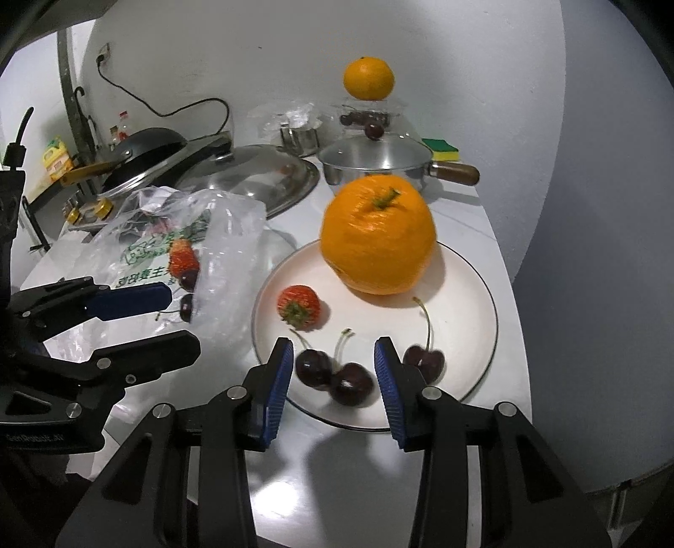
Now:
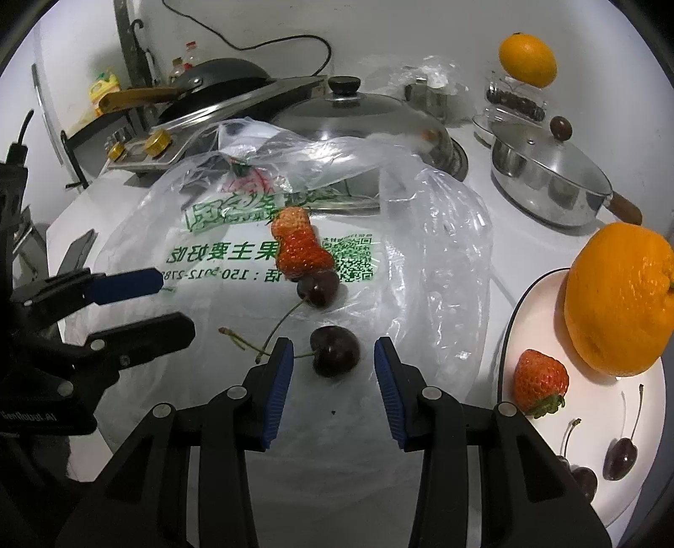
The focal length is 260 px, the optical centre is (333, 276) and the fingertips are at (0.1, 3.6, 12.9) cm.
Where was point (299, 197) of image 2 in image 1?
[187, 233]
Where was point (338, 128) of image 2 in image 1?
[221, 178]
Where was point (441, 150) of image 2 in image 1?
[292, 178]
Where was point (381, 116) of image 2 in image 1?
[249, 163]
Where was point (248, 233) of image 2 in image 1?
[161, 261]
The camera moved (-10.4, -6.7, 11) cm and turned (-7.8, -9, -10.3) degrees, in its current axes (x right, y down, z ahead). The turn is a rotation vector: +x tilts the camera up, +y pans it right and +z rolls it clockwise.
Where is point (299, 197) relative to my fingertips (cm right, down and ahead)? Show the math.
Same point in image 1: (187, 233)
Lens distortion: too large to triangulate
Depth ~ 22.1 cm
Right of the camera ~ -3.0 cm
Down from the camera ~ -6.9 cm
Offset = (right, down, depth) - fingertips = (-3.0, -6.9, 22.1) - (0.1, 3.6, 12.9) = (-3.1, -10.5, 9.2) cm
Between the fingers? no
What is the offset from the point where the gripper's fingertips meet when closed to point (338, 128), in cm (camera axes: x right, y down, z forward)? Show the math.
Same point in image 1: (221, 178)
Lens distortion: too large to triangulate
Depth ~ 24.9 cm
Right of the camera ~ 0.5 cm
Down from the camera ~ -16.0 cm
Offset = (right, down, depth) - fingertips = (0.5, -16.0, 24.9) - (0.1, 3.6, 12.9) = (0.4, -19.6, 12.0) cm
Between the fingers? no
